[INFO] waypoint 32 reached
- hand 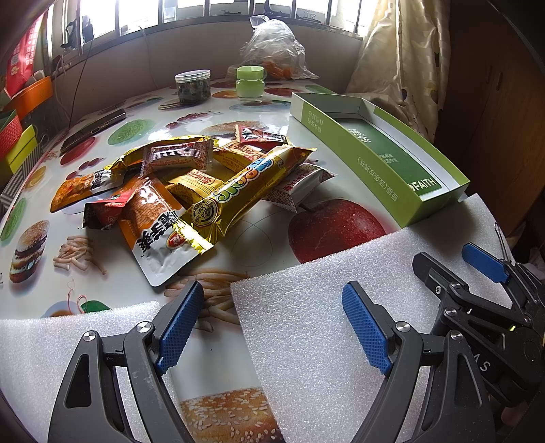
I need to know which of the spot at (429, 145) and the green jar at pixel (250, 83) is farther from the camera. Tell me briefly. Probably the green jar at pixel (250, 83).
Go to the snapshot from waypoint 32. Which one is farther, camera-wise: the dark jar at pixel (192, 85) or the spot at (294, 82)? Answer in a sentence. I'd go with the spot at (294, 82).
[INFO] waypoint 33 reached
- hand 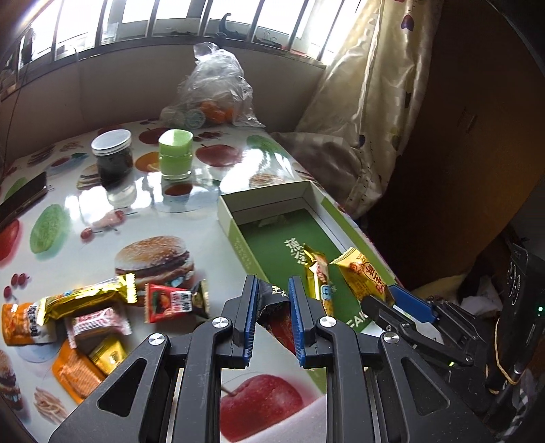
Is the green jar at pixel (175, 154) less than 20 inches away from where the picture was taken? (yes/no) Yes
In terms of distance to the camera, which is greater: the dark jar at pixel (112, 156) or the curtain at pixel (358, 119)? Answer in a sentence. The curtain sits farther back.
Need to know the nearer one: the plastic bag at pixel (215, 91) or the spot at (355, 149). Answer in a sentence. The plastic bag at pixel (215, 91) is in front.
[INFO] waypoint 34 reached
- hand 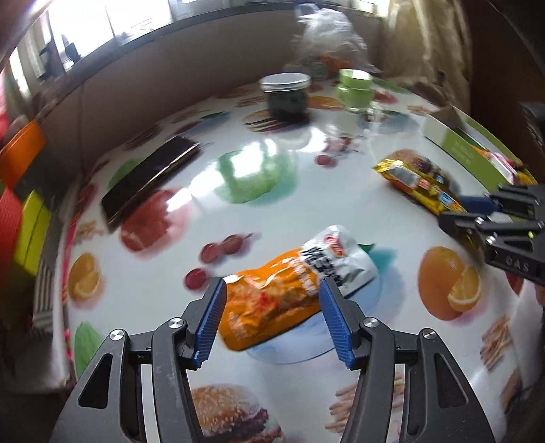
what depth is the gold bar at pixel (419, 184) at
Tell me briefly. Looks like 6.2 inches.
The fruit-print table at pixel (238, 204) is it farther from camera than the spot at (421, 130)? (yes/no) No
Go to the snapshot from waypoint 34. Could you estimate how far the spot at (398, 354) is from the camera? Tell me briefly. 2.4 inches, roughly.
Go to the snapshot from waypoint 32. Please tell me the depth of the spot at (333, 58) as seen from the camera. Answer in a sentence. The depth is 22.0 inches.
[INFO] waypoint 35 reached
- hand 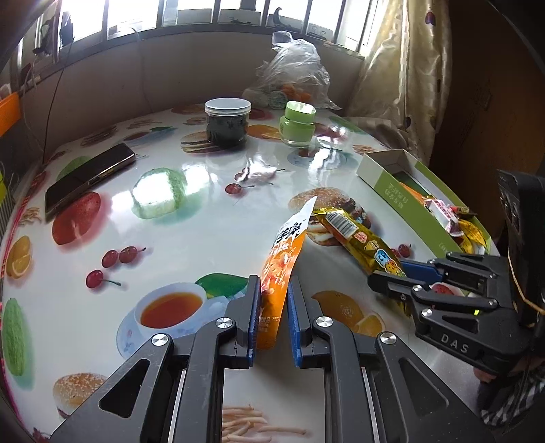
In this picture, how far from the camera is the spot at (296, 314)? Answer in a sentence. I'd estimate 3.3 inches.
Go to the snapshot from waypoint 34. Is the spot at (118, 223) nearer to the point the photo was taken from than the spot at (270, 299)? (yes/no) No
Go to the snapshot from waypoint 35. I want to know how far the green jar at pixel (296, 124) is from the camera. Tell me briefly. 11.6 inches.
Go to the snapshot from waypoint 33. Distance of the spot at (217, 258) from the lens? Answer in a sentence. I'd estimate 9.0 inches.
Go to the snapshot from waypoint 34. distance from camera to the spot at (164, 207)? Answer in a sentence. The depth is 8.3 inches.
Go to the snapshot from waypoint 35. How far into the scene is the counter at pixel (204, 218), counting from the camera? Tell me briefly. Depth: 7.8 inches.
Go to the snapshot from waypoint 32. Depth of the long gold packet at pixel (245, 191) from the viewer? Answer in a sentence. It's roughly 5.1 inches from the lens.
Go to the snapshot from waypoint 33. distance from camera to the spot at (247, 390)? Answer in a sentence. That's 5.8 inches.
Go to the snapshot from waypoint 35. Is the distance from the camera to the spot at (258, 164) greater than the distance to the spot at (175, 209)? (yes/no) Yes
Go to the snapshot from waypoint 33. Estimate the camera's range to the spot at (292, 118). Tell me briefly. 26.5 inches, roughly.
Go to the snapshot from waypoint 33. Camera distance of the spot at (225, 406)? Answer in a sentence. It's 5.1 inches away.
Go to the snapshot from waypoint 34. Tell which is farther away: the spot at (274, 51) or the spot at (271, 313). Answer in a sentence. It would be the spot at (274, 51).
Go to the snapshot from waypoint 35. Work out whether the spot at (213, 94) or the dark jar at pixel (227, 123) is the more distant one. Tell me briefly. The spot at (213, 94).
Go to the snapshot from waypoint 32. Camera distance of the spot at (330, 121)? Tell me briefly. 8.3 inches or so.
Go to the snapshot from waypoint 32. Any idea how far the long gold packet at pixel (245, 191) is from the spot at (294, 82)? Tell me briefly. Roughly 20.0 inches.
